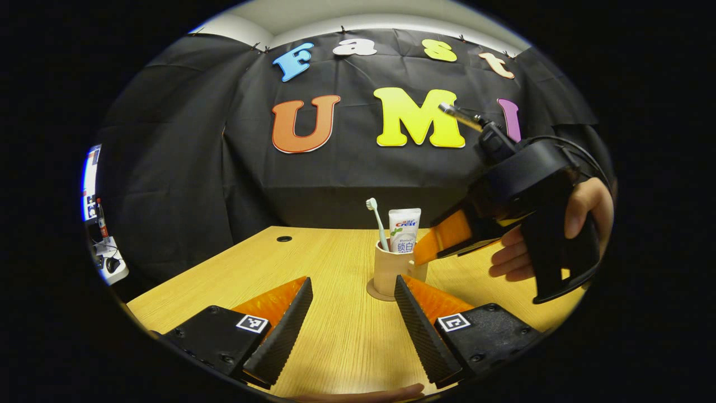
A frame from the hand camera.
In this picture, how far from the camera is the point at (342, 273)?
~0.345m
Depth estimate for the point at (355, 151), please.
~0.608m
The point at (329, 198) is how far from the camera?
~0.632m
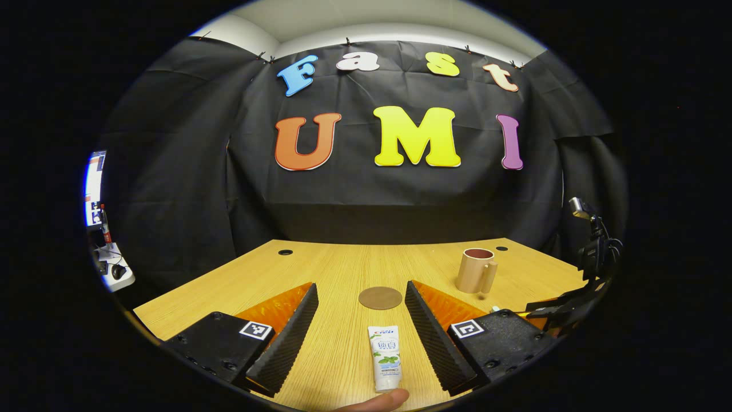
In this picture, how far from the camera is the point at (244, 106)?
~0.568m
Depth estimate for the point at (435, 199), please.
~0.662m
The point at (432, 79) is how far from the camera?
~0.622m
